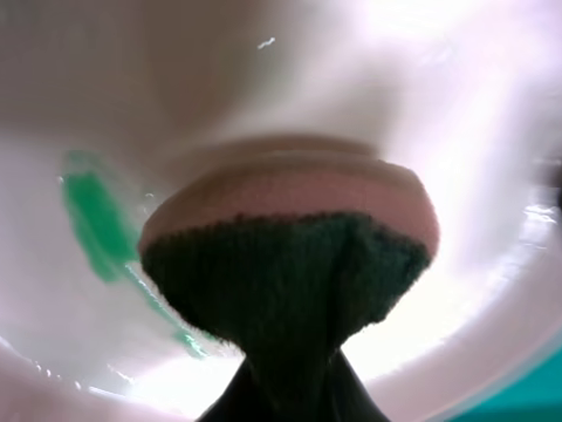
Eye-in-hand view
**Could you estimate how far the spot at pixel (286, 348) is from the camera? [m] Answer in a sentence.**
In camera coordinates, the spot at pixel (286, 348) has a depth of 0.07m.

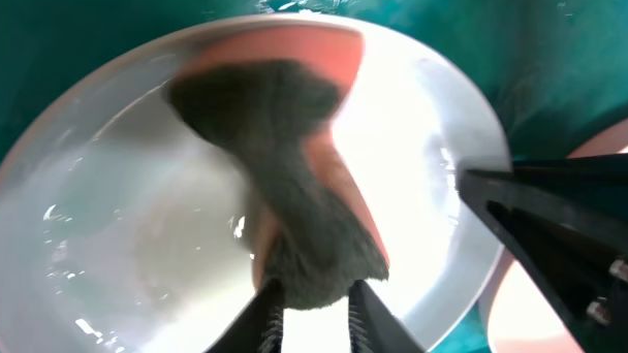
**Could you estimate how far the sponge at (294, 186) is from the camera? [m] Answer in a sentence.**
In camera coordinates, the sponge at (294, 186) has a depth of 0.12m.

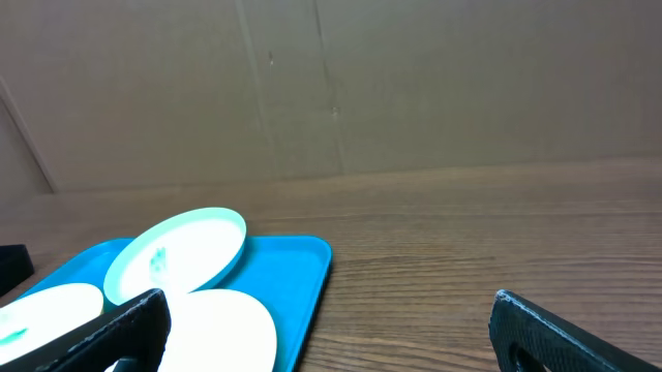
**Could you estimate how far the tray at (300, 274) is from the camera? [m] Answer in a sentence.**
In camera coordinates, the tray at (300, 274) has a depth of 0.40m.

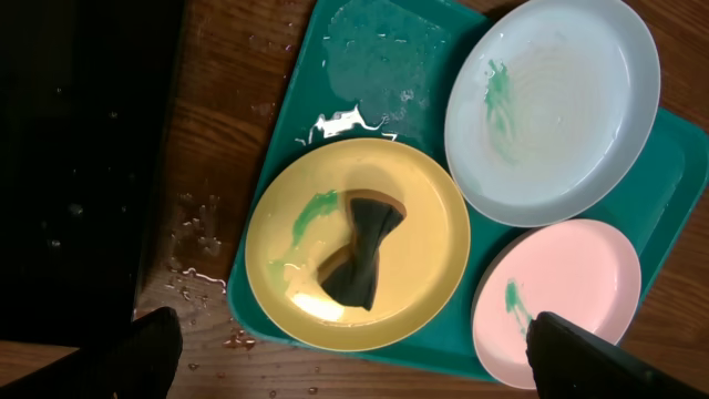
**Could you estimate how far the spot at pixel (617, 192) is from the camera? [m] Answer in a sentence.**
In camera coordinates, the spot at pixel (617, 192) has a depth of 0.35m.

